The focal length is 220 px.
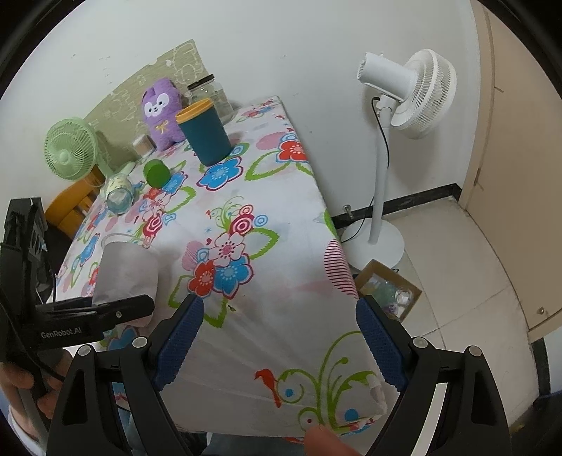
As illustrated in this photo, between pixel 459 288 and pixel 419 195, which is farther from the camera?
pixel 419 195

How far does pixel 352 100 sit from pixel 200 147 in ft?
1.82

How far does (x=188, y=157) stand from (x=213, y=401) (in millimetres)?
446

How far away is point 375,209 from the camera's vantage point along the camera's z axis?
0.78 meters

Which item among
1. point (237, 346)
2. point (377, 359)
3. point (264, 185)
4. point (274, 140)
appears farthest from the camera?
point (274, 140)

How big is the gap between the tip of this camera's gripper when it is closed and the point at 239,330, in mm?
53

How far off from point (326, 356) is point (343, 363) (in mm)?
13

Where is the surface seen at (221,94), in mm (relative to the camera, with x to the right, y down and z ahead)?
(-145, -362, 437)

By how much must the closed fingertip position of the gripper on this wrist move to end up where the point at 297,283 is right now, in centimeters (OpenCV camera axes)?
(1.3, -0.2, 3.7)

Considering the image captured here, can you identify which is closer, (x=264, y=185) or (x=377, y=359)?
(x=377, y=359)

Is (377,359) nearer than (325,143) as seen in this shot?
Yes

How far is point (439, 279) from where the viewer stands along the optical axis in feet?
2.44

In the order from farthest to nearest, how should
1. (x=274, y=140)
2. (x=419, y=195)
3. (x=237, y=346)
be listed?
(x=419, y=195)
(x=274, y=140)
(x=237, y=346)

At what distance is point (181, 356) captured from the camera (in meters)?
0.08

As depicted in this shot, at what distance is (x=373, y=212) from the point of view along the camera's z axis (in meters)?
0.80

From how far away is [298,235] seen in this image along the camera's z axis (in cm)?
19.5

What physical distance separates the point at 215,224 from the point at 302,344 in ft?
0.54

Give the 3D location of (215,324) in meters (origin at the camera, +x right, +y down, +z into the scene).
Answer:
(-0.052, 0.070, 0.163)

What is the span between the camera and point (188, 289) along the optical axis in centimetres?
19.4

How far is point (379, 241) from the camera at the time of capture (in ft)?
3.05

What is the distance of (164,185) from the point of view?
37.0cm

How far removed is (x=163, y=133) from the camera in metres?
0.49

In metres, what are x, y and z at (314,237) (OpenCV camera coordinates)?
(0.031, -0.002, 0.188)

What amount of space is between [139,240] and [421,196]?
1.20 m

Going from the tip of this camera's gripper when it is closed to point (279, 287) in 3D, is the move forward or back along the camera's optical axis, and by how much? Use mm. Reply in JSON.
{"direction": "forward", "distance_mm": 39}

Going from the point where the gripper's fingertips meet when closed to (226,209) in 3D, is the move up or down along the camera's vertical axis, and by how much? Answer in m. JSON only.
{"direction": "up", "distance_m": 0.072}

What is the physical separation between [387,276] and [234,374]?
0.72 meters
